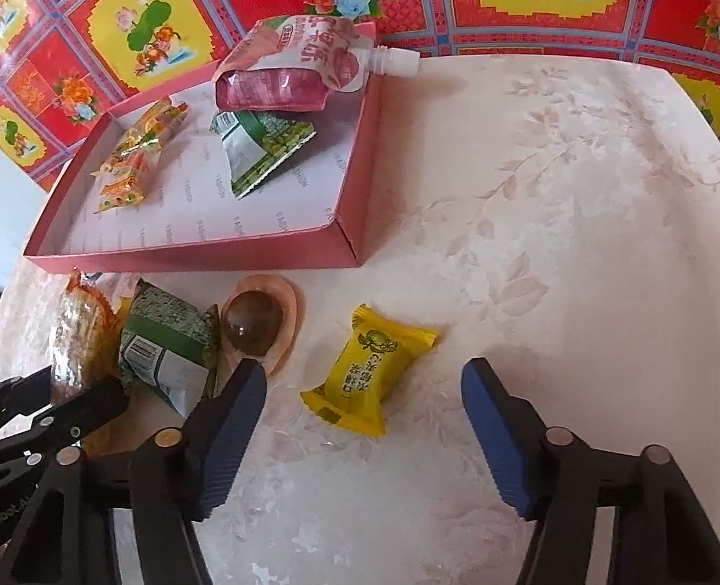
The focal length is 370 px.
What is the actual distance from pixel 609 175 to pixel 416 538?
0.558 ft

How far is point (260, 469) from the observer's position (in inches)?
5.02

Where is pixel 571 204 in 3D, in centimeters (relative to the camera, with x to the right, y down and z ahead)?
(9.1, -3.7, 13.6)

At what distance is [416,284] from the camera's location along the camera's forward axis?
14.4cm

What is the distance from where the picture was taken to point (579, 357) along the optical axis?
11.2 centimetres

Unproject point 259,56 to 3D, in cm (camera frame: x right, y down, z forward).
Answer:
(-4.8, -10.8, 13.9)

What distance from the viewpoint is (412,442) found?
0.119 metres

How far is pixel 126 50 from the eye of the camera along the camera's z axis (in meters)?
0.210

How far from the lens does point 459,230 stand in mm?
149

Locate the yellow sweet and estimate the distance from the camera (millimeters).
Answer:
(364,373), 117 millimeters

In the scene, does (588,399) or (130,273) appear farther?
(130,273)

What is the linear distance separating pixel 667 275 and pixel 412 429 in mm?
117

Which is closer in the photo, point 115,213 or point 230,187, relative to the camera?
point 230,187

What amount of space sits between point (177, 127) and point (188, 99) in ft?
0.120

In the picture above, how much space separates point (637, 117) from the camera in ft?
0.467

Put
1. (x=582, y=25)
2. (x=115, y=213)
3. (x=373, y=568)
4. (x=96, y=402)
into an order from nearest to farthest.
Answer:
(x=373, y=568)
(x=96, y=402)
(x=582, y=25)
(x=115, y=213)

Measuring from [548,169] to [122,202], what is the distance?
257 mm

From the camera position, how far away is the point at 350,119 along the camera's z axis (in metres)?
0.193
